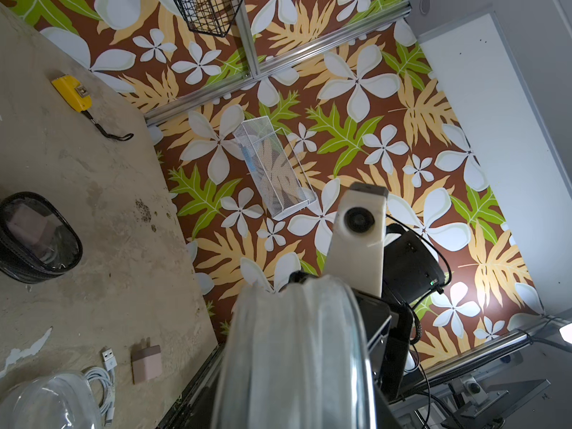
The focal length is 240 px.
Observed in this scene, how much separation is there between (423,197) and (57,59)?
954mm

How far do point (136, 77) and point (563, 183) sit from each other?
4.347ft

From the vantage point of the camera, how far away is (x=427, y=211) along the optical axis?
742 millimetres

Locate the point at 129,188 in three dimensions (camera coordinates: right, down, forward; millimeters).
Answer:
(-357, -57, 556)

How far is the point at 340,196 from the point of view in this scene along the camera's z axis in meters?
0.765

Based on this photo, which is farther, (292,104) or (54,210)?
(292,104)

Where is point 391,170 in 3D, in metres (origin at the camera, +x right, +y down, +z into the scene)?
(0.337, -0.133, 0.761)

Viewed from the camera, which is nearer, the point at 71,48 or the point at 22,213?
the point at 22,213

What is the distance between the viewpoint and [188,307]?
24.19 inches

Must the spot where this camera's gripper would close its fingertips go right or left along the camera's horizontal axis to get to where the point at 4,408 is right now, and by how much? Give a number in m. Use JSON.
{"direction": "left", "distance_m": 0.275}

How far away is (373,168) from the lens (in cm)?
76.6

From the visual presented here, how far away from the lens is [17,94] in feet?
1.227

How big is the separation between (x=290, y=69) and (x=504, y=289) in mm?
942

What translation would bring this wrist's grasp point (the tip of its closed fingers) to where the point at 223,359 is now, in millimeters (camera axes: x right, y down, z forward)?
(-19, -13, -30)

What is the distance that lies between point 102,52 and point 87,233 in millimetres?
430

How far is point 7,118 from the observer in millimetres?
344

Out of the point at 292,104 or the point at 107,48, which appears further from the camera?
the point at 292,104

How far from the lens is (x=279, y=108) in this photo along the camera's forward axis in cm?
81.2

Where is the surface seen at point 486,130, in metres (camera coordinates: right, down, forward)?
(0.651, -0.256, 0.766)

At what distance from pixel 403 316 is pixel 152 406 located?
44.6 cm

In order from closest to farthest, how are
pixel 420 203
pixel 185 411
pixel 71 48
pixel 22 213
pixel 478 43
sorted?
pixel 185 411 < pixel 22 213 < pixel 71 48 < pixel 420 203 < pixel 478 43

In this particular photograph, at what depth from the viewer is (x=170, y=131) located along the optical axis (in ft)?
2.739

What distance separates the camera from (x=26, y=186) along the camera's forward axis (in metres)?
0.336

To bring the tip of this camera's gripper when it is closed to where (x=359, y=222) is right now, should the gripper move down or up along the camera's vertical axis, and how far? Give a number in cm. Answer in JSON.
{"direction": "up", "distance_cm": 4.4}

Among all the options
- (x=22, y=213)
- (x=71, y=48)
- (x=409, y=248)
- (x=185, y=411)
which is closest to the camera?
(x=185, y=411)

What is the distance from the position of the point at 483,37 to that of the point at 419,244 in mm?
964

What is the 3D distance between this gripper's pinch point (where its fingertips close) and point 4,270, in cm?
36.6
